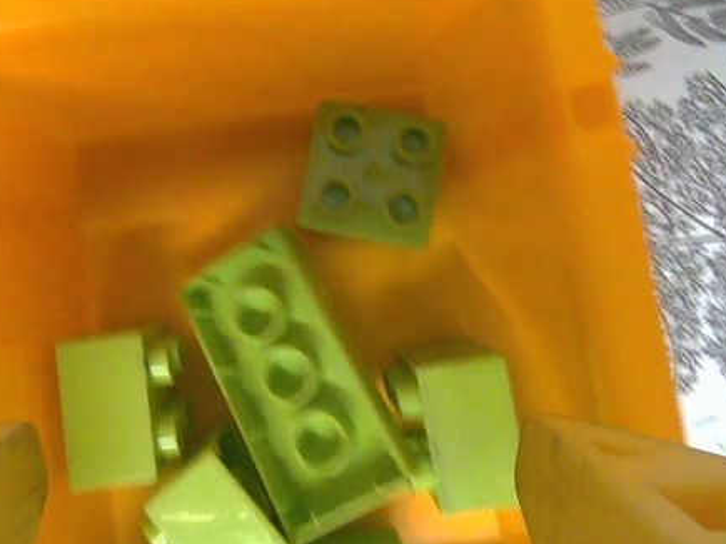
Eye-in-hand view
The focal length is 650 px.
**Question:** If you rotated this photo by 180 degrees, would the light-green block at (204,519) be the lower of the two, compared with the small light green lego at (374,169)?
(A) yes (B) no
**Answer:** (B)

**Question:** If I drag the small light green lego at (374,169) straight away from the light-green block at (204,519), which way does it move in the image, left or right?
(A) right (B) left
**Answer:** (A)

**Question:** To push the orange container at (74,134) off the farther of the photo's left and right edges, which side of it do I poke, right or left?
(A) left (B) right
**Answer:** (A)

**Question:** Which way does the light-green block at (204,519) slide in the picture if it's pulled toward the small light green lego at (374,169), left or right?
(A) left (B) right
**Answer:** (B)

